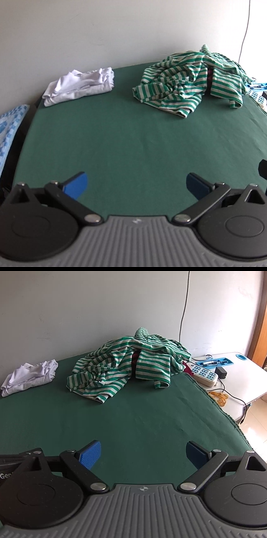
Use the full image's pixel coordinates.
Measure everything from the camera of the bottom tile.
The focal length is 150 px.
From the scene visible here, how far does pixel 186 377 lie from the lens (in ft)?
1.585

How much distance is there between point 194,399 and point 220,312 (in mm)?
712

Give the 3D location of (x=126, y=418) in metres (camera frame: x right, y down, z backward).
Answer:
(-0.016, 0.035, -0.373)

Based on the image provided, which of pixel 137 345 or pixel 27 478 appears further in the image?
pixel 137 345

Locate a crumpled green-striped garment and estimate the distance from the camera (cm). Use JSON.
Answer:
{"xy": [122, 369], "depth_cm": 47.0}

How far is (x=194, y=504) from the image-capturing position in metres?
0.044

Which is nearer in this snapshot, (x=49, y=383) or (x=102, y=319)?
(x=49, y=383)

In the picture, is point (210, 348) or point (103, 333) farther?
point (210, 348)

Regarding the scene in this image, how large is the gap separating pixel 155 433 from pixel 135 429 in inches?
1.76

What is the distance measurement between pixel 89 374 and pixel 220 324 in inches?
33.37

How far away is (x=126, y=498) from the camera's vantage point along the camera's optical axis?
5.0 centimetres

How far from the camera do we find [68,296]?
476 millimetres

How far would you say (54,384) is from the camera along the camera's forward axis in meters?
0.505

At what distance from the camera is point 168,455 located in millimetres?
295

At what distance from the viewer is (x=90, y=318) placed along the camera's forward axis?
1.895 ft

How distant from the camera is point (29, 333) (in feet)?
1.686

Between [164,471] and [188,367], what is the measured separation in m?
0.513

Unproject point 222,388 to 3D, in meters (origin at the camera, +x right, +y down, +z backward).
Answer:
(0.417, -0.076, -0.627)
